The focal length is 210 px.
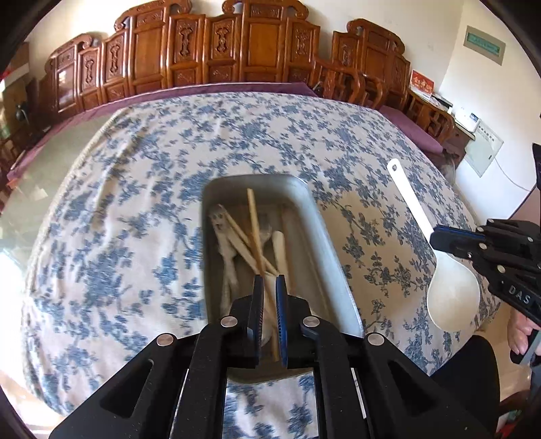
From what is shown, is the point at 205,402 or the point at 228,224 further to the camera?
the point at 228,224

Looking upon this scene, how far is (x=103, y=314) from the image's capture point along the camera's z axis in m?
0.16

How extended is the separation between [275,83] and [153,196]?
1.10 metres

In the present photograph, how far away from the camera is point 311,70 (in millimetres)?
1013

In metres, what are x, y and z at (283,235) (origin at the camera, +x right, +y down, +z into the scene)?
(0.017, 0.007, 0.255)

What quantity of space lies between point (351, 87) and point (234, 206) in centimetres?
90.7

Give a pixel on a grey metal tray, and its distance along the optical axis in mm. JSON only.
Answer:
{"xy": [324, 243], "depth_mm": 205}

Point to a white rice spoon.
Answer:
(453, 304)

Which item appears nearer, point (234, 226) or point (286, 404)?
point (286, 404)

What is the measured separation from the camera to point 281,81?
105.1 centimetres

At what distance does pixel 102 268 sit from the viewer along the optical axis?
19.4 cm

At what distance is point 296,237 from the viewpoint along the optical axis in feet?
0.84

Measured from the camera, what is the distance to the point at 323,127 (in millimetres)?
462

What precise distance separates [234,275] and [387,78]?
170.7 centimetres

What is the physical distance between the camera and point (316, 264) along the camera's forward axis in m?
0.23

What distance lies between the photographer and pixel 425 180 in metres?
0.41

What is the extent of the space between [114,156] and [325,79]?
3.597ft

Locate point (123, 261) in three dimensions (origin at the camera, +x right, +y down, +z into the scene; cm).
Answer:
(-17.8, 3.9, 20.6)

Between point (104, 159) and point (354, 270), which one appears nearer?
point (354, 270)

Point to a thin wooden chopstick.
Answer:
[275, 334]
